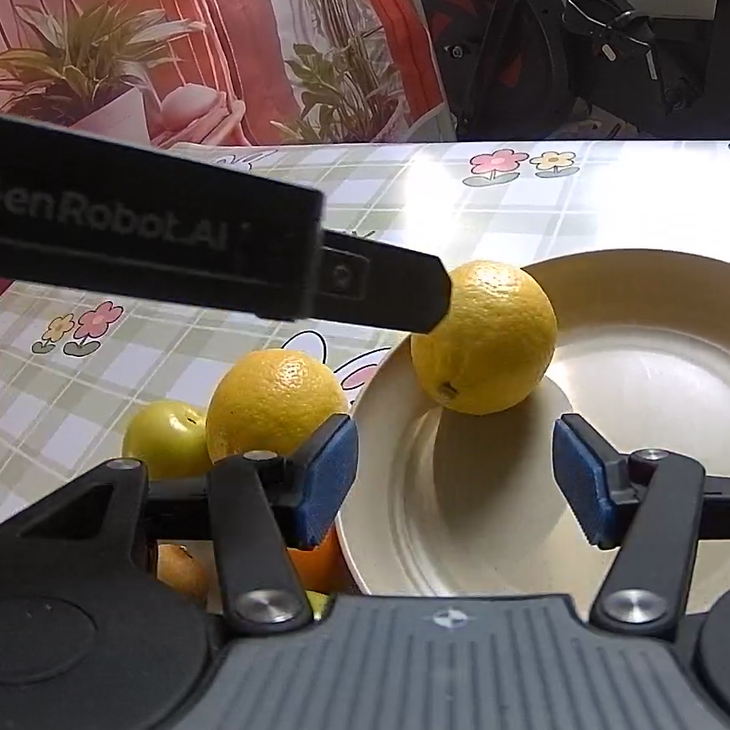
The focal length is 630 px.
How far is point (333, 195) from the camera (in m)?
0.44
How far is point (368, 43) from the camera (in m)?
1.08
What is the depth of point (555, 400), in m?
0.25
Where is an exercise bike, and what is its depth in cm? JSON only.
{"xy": [531, 33], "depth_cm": 111.6}
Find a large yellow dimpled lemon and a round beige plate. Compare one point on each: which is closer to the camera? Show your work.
Large yellow dimpled lemon: at (489, 349), depth ≈ 21.7 cm
Round beige plate: at (689, 354), depth ≈ 24.6 cm
Comparison: 21.7 < 24.6
Answer: large yellow dimpled lemon
